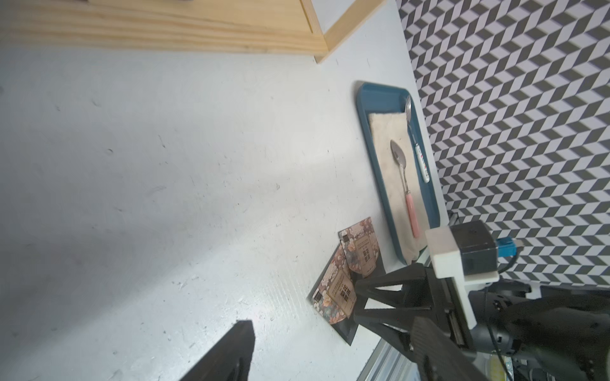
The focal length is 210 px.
camera range to the spot at (88,292) (cm) ... 13
the spot at (340,95) behind the spot at (237,302) (depth) (cm) ... 15
the spot at (340,95) distance from the spot at (88,292) (cm) ... 34
camera-to-spot at (212,14) distance (cm) ... 18
the spot at (212,14) to the spot at (191,105) straight line (cm) ... 8
